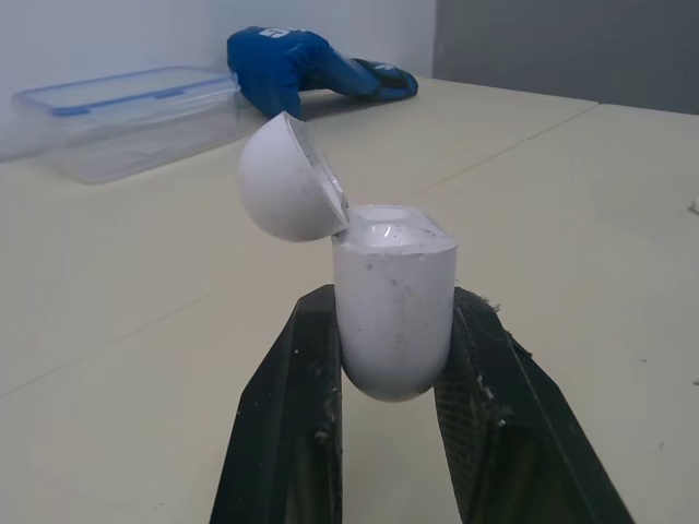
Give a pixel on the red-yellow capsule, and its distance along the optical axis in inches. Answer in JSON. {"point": null, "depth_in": null}
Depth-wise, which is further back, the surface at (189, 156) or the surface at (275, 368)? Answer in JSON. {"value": "surface at (189, 156)"}
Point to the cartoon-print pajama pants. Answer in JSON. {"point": null}
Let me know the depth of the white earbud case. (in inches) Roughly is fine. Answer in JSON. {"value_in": 3}
